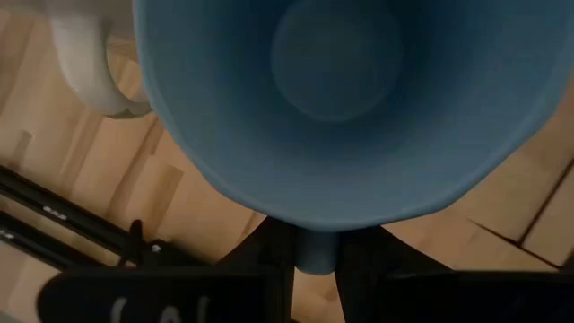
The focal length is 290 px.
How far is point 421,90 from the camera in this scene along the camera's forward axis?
0.334ft

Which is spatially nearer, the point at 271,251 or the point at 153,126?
the point at 271,251

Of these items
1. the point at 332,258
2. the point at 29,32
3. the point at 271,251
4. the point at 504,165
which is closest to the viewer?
the point at 271,251

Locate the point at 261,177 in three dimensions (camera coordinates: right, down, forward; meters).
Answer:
(-0.008, 0.003, 0.080)

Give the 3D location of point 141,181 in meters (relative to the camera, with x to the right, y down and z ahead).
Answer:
(-0.176, 0.020, 0.344)

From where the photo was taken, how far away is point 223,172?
0.236 ft

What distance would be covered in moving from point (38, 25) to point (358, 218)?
0.422 metres

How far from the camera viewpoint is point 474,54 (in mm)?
79

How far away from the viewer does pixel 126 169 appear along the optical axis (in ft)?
1.123

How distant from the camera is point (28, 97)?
334 mm

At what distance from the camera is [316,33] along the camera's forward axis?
0.405 feet

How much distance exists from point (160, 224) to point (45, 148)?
0.164 m

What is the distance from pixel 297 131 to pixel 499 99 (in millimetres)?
65

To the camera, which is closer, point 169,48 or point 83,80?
point 169,48

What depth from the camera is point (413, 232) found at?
1.113ft

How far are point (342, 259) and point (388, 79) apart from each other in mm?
80

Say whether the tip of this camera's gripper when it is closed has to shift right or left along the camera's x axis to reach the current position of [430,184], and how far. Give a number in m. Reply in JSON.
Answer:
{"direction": "right", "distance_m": 0.023}

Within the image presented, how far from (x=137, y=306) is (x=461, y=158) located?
7.0 centimetres

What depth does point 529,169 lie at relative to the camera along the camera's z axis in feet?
0.570

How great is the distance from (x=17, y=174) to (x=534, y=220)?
1.681 feet

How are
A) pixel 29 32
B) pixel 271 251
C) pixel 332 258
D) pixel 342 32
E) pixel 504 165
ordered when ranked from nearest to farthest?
pixel 271 251
pixel 332 258
pixel 342 32
pixel 504 165
pixel 29 32

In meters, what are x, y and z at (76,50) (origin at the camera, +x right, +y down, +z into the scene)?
(-0.071, -0.038, 0.096)

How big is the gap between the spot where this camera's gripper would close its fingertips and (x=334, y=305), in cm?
29.1

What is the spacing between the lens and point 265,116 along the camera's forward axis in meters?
0.107

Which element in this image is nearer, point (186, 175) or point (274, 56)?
point (274, 56)

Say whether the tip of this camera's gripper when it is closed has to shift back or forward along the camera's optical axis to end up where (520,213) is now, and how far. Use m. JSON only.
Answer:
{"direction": "forward", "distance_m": 0.069}

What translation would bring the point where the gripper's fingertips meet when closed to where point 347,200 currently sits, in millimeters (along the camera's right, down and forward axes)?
(5, -10, -35)
